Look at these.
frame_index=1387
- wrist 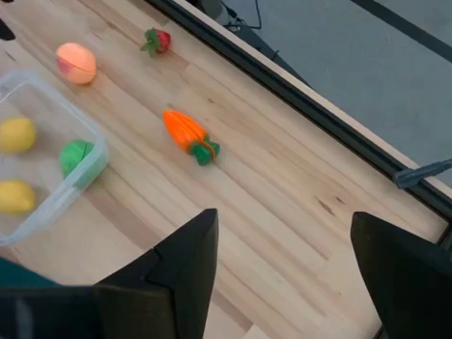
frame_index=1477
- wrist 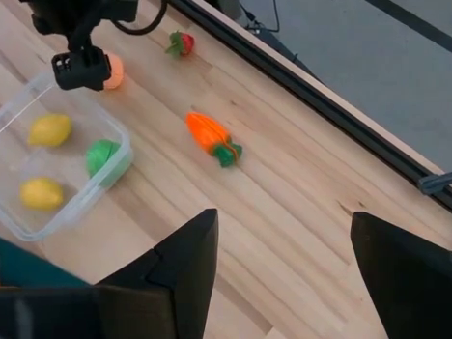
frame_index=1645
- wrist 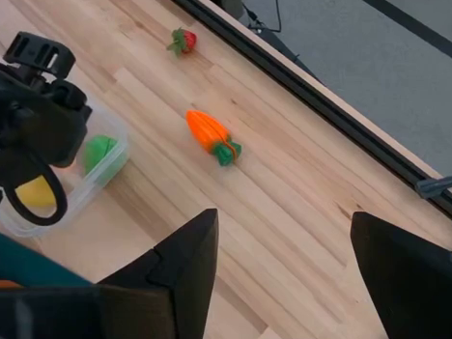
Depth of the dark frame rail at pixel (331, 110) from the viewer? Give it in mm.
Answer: 419 millimeters
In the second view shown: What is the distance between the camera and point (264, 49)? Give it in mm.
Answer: 463 millimeters
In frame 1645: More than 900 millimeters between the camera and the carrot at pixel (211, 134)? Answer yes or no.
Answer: no
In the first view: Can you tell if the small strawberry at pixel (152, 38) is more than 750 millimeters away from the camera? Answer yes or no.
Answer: no
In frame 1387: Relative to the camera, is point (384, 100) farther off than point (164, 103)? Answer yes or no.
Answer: yes
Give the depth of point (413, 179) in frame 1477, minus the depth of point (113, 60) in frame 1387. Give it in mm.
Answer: -110 millimeters
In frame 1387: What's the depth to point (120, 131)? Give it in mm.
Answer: 454 millimeters
